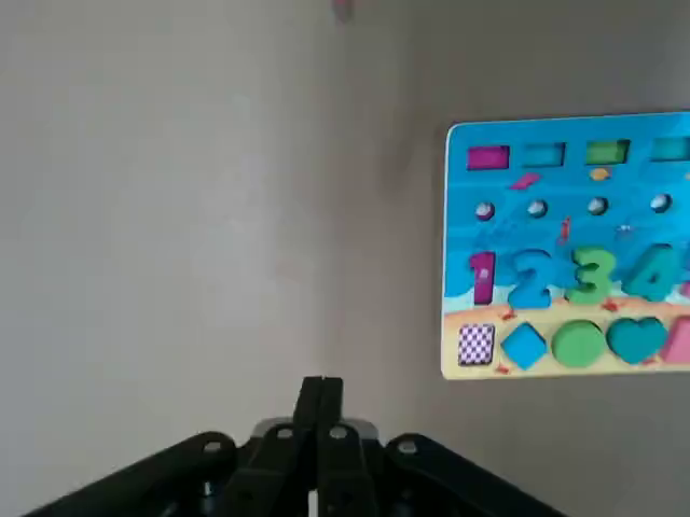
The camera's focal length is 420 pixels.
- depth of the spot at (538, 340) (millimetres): 291
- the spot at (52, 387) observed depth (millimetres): 324
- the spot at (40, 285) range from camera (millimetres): 294
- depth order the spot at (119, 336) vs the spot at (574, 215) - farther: spot at (119, 336)
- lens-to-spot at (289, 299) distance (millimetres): 293
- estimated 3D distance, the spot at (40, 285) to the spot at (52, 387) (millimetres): 87
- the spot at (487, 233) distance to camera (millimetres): 269
